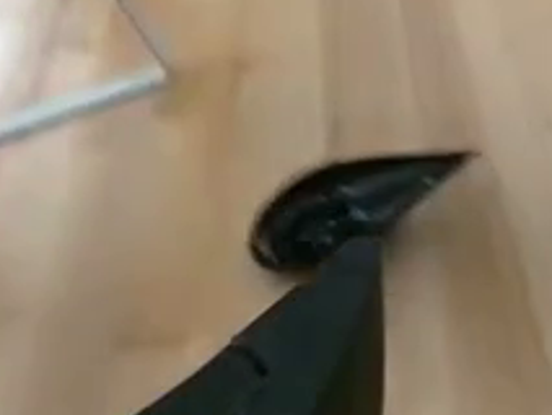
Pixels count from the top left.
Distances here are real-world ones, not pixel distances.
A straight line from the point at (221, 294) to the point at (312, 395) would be 28 centimetres long.
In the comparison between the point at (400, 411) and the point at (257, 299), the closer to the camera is the point at (400, 411).
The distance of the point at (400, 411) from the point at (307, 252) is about 7 centimetres.
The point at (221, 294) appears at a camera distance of 34 centimetres.
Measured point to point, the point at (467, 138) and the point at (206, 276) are 12 centimetres apart.
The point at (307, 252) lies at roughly 33 centimetres from the camera.
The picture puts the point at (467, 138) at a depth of 34 centimetres.
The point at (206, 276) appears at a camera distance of 35 centimetres.
